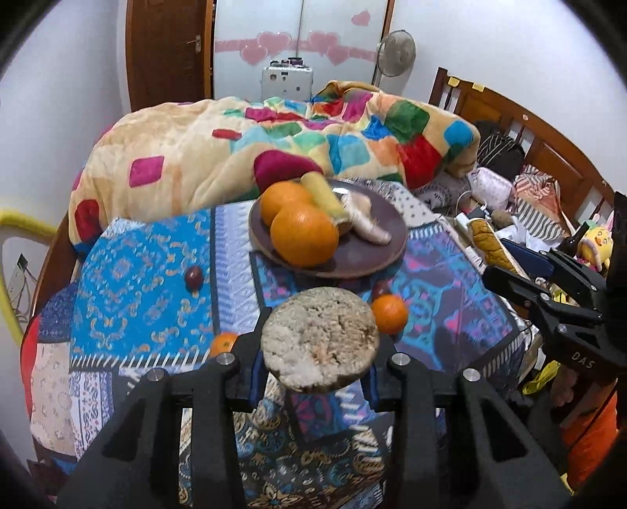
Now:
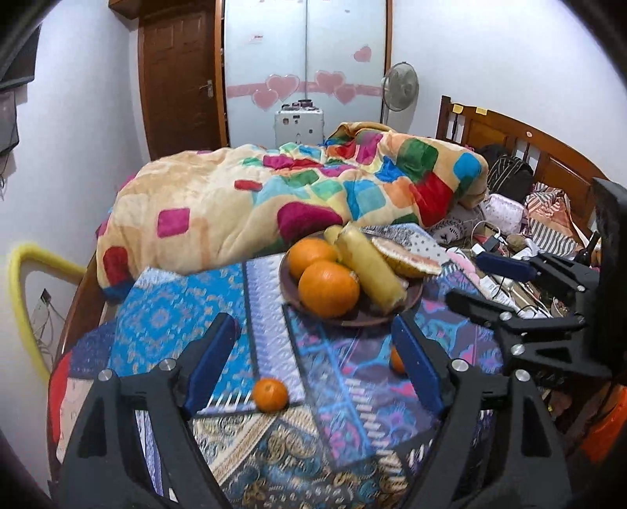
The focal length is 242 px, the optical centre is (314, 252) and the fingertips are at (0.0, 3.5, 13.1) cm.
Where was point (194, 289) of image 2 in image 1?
[158, 235]
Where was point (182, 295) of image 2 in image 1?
[145, 242]
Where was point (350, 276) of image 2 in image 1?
[328, 220]
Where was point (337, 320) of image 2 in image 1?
[311, 270]
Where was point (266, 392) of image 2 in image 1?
[224, 349]
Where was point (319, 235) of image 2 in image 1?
[296, 180]
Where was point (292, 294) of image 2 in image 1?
[262, 241]
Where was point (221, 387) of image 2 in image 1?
[178, 343]
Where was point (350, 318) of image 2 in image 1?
[325, 270]
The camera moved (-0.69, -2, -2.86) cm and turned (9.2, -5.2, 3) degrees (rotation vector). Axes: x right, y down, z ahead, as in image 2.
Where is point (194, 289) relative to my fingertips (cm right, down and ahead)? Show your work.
Match in image 1: (158, 235)
Lens distortion: too large to triangulate
Depth ~ 31.3 cm
Right of the camera ~ -17.2 cm
Down from the camera ~ 5.3 cm
From the fingertips = (right, down, depth) - fingertips = (-17.2, 5.3, 31.3) - (0.0, 3.5, 13.1) = (-17.2, 1.8, 18.2) cm
Between the fingers? no
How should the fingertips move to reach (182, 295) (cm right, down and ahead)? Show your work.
Match in image 1: (145, 242)
Lens distortion: too large to triangulate
Depth ~ 30.5 cm
Right of the camera ~ -19.0 cm
Down from the camera ~ 6.1 cm
From the fingertips = (right, down, depth) - fingertips = (-19.0, 6.1, 30.5) - (0.0, 3.5, 13.1) = (-19.0, 2.6, 17.4) cm
Between the fingers? no
